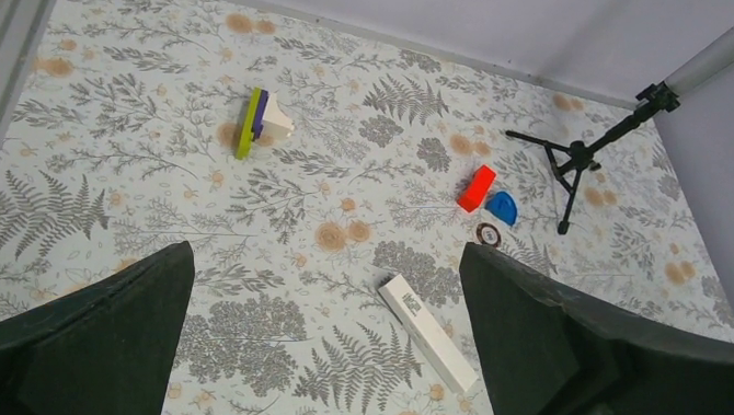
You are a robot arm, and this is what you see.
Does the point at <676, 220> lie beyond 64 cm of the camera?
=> yes
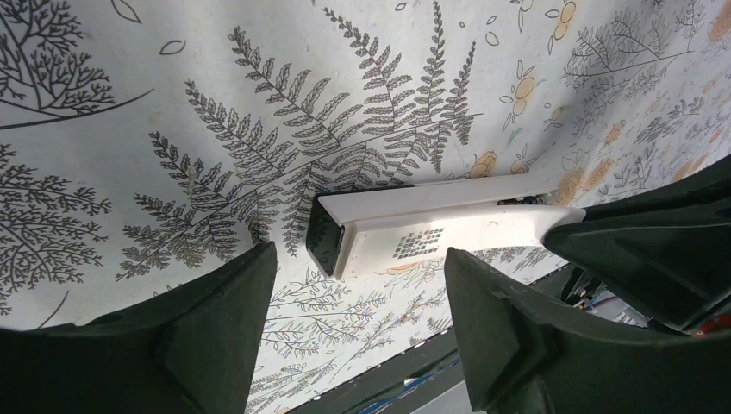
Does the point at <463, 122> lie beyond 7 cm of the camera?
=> yes
